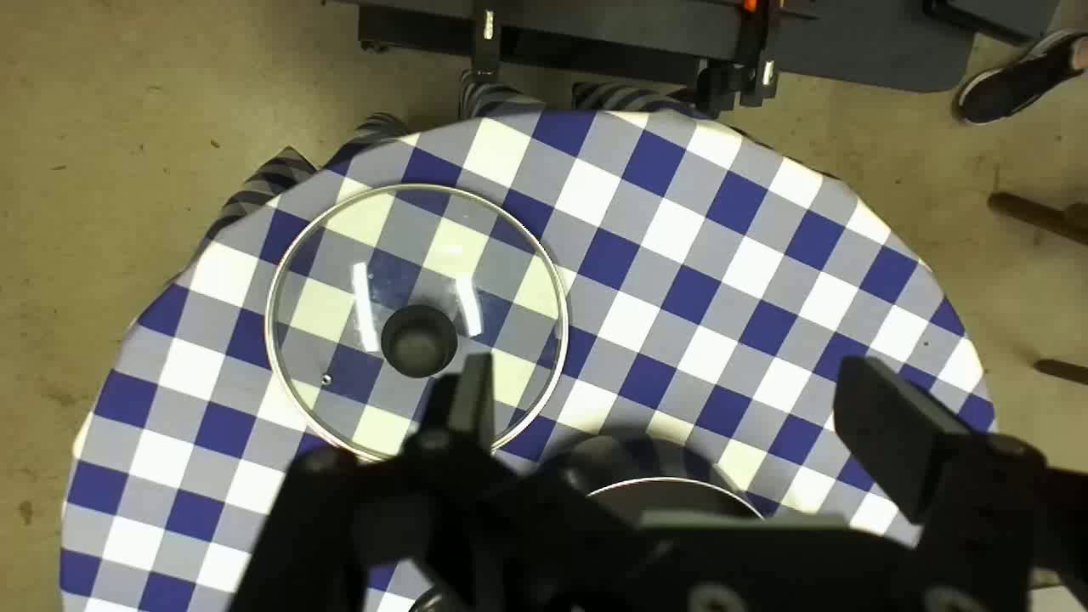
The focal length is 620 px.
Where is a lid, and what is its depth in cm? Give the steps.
Location: (417, 286)
Opposite edges: (265, 334), (565, 304)
Apparent size = √((565 − 265)² + (334 − 304)²) = 301 px
Real size ≈ 24.7 cm
Depth = focal length × real size / apparent size = 620 × 24.7 / 301 = 50.9 cm
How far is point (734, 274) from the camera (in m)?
0.543
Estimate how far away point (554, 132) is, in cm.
49.6
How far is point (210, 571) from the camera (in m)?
0.559
